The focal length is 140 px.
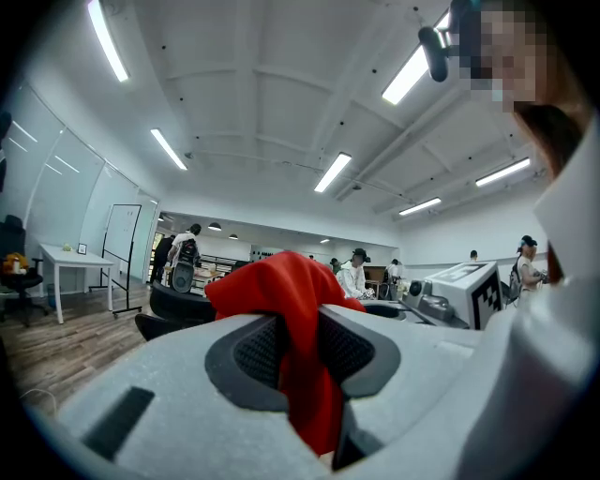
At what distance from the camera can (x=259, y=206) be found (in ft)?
13.159

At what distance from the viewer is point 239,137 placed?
2.763 m

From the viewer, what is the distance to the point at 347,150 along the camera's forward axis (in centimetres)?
280.4

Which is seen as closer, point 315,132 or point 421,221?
point 315,132

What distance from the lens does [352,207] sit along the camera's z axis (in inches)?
187.92

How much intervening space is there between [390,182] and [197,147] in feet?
17.408

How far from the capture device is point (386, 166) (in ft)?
9.429

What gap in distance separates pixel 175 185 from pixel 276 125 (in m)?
3.584

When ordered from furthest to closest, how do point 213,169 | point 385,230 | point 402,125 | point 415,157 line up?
point 385,230 → point 213,169 → point 415,157 → point 402,125

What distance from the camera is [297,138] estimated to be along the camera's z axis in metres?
2.760

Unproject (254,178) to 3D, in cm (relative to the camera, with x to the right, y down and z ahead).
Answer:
(-140.1, -184.1, 409.0)

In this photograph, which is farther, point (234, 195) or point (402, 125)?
point (234, 195)

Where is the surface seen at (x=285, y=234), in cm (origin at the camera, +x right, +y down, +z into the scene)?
(-59.5, -12.4, 585.1)

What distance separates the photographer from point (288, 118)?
2287mm

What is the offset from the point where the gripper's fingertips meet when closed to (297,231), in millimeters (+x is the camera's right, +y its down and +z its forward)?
(-70, -254, 4073)

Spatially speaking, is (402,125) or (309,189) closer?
(402,125)

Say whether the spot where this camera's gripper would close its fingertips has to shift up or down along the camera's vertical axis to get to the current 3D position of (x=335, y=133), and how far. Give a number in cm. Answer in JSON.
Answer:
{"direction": "up", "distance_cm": 217.6}

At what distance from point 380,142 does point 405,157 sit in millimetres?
723

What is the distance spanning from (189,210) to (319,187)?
3663mm

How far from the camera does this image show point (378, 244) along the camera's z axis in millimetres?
4810

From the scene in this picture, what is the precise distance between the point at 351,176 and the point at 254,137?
2.676 metres

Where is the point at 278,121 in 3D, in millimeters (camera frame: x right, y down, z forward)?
(-419, -2350, 2362)

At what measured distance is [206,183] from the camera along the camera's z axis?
12.146 feet

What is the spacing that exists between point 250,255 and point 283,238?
1979mm

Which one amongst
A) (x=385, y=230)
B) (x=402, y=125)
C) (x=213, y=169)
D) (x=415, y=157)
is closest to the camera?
(x=402, y=125)

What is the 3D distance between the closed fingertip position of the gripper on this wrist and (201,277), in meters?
3.015

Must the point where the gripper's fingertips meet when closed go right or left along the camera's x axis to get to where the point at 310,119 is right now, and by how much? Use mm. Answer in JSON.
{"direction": "right", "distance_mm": 205}
